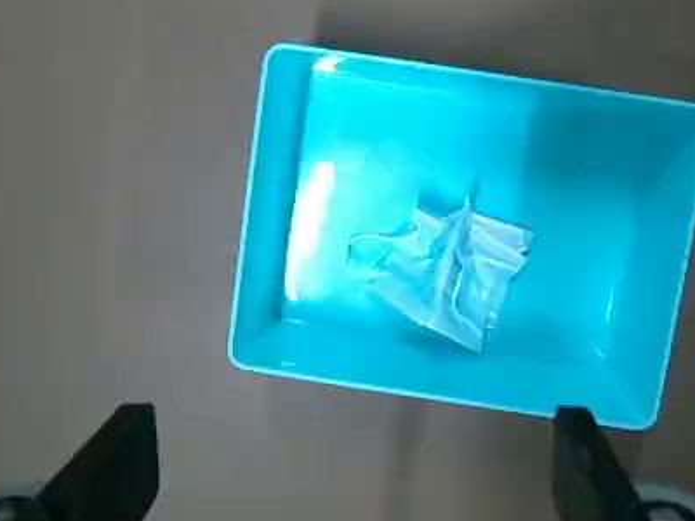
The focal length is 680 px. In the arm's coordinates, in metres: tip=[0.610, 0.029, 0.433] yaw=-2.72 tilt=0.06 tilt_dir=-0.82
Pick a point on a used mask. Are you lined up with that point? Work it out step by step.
Used mask: pixel (442, 263)
Going straight down, the gripper lands at: (403, 219)
Offset right in the image ≈ 0.032 m
Offset up in the image ≈ -0.029 m
Image right, in the arm's axes = (cos(yaw), sin(yaw)) = (cos(-2.72), sin(-2.72)) = (-0.912, -0.409)
Image up, in the arm's axes = (-sin(yaw), cos(yaw)) = (0.409, -0.912)
Move = offset right · image right + offset up · image up = 0.032 · (-0.912, -0.409) + (-0.029) · (0.409, -0.912) = (-0.041, 0.013) m
Target = tip + move = (0.610, 0.029) + (-0.041, 0.013) = (0.569, 0.042) m
Length of the move = √((-0.041)² + 0.013²) = 0.043 m
Lined up (within 0.02 m)? 0.043 ≥ 0.02, so no
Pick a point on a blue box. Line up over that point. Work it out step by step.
Blue box: pixel (270, 207)
Going straight down, the gripper lands at: (403, 219)
Offset right in the image ≈ -0.105 m
Offset up in the image ≈ 0.015 m
Image right, in the arm's axes = (cos(yaw), sin(yaw)) = (cos(-2.72), sin(-2.72)) = (-0.912, -0.409)
Image up, in the arm's axes = (-sin(yaw), cos(yaw)) = (0.409, -0.912)
Move = offset right · image right + offset up · image up = -0.105 · (-0.912, -0.409) + 0.015 · (0.409, -0.912) = (0.102, 0.029) m
Target = tip + move = (0.610, 0.029) + (0.102, 0.029) = (0.712, 0.058) m
Length of the move = √(0.102² + 0.029²) = 0.106 m
Lined up before moving (within 0.02 m)? 0.106 ≥ 0.02, so no
